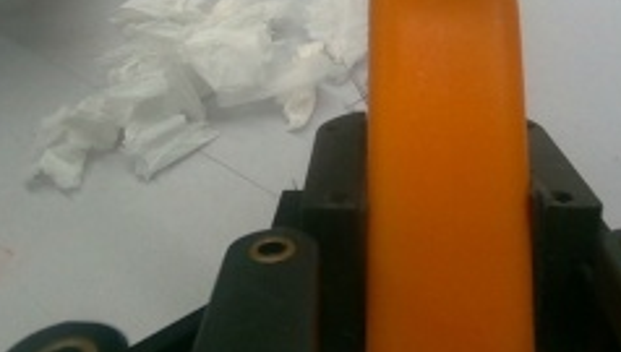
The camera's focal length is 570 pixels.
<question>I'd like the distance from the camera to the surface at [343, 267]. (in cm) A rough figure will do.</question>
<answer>8 cm, roughly.</answer>
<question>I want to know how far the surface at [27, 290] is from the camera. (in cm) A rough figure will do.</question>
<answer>25 cm or so.</answer>
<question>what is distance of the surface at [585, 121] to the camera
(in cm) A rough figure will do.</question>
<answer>Looks like 23 cm.</answer>
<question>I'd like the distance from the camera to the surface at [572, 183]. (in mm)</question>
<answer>About 80 mm from the camera.</answer>
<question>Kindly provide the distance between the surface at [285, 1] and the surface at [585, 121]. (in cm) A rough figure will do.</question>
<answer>Approximately 18 cm.</answer>
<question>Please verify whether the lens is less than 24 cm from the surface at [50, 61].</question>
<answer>no</answer>
